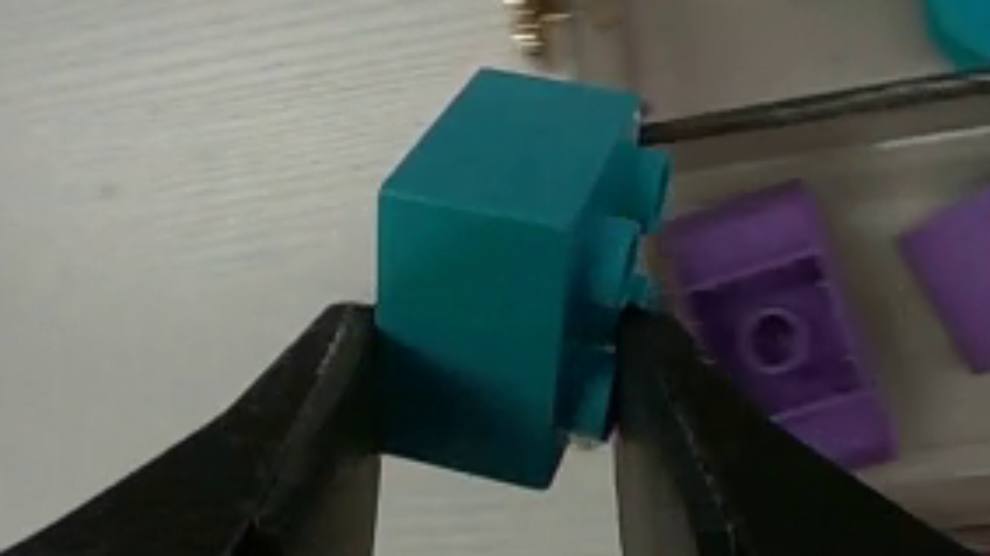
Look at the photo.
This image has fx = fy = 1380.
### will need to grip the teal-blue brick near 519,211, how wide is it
around 2.7 centimeters

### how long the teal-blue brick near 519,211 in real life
around 4.4 centimeters

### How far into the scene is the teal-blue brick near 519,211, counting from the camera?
around 13.1 centimeters

